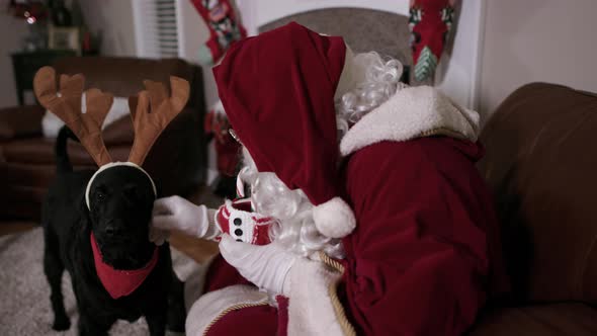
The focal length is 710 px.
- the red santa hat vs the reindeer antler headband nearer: the red santa hat
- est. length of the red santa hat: 0.41 m
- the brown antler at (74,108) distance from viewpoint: 1.65 m
